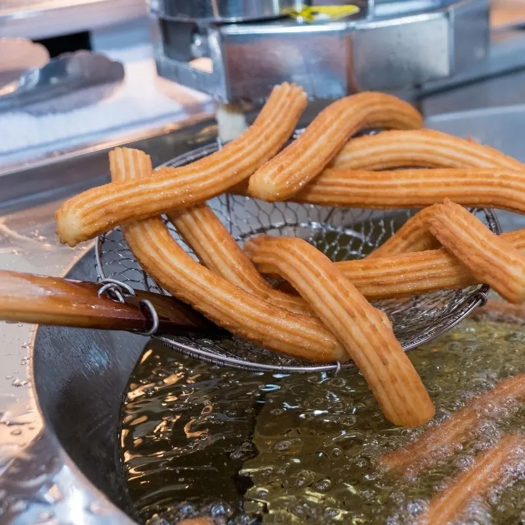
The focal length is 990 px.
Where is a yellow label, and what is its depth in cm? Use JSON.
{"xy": [324, 12], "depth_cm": 76.8}
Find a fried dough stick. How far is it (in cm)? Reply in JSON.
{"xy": [185, 178], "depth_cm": 58.5}
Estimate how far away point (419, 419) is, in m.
0.561
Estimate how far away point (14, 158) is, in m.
0.755
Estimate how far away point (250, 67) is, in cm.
73.7
